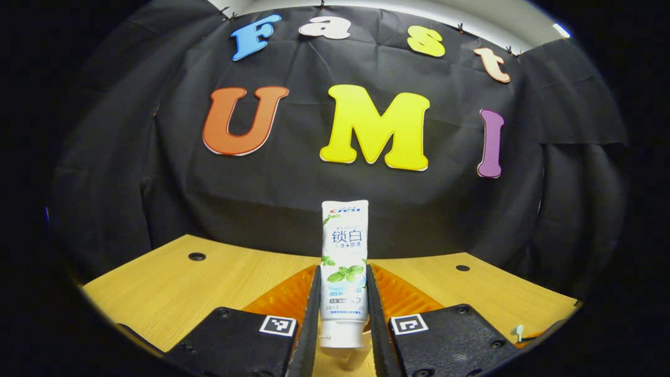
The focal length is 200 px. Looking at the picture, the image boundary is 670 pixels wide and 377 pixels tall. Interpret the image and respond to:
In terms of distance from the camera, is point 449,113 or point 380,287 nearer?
point 380,287

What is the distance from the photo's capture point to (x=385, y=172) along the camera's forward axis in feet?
1.77

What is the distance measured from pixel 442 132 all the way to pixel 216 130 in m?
0.70

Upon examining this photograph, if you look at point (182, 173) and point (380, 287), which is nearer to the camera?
point (380, 287)

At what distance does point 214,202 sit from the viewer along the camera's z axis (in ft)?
1.62

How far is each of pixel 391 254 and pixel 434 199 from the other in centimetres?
23.6

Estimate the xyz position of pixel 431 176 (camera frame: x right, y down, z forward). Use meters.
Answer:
(0.292, -0.041, 0.547)

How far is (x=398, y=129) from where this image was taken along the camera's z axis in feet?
1.75

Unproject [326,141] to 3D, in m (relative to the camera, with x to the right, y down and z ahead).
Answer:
(-0.025, -0.146, 0.525)

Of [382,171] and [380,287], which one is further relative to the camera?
[382,171]

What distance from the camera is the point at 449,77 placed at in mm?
536

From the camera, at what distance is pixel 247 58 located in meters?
0.49

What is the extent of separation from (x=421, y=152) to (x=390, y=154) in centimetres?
10.2

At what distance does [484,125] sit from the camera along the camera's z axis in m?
0.54

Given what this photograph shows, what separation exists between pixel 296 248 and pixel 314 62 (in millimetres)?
652

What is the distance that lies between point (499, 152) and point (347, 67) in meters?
0.66

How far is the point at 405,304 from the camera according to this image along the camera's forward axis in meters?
0.08

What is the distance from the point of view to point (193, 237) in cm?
47.7

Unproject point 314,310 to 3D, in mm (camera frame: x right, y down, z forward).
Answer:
(-11, 72, 84)

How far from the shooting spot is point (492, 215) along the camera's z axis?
0.58m

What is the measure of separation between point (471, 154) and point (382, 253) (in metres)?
0.48
